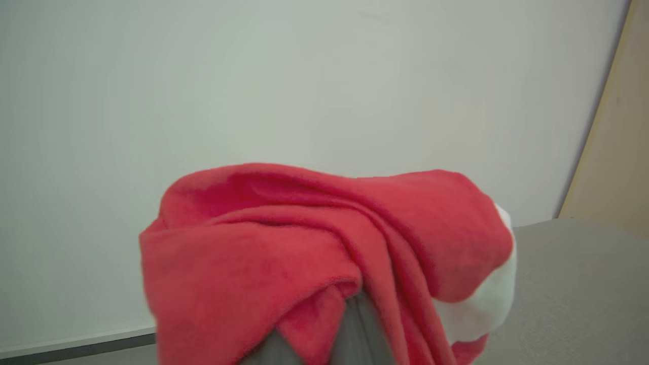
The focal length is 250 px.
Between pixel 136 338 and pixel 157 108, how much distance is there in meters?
0.594

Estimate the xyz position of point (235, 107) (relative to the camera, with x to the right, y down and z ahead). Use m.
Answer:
(-0.185, -0.201, 0.523)

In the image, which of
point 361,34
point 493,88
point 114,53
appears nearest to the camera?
point 114,53

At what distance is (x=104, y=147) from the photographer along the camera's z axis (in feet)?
1.586

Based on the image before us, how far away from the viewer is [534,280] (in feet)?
1.293

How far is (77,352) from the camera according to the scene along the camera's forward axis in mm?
603

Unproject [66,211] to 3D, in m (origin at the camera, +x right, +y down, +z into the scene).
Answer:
(-0.540, 0.020, 0.501)

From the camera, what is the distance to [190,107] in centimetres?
50.2

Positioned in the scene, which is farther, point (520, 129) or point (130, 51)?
point (520, 129)

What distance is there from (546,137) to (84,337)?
1460 mm

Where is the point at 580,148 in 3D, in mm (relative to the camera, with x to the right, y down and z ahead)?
(927, -194, 836)

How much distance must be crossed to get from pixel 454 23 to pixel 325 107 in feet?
1.232

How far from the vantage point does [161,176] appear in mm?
531

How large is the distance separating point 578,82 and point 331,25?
0.811 meters

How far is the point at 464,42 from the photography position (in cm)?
59.5

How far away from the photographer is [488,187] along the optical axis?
2.556ft

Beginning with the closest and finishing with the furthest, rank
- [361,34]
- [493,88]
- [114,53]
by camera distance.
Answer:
[114,53] → [361,34] → [493,88]

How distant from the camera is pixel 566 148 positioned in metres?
0.816

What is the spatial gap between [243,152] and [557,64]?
3.024 feet

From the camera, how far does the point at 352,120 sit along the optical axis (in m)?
0.596

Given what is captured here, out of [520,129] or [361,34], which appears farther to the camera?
[520,129]

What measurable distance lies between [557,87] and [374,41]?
618 mm

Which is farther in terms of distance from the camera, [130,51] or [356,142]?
[356,142]
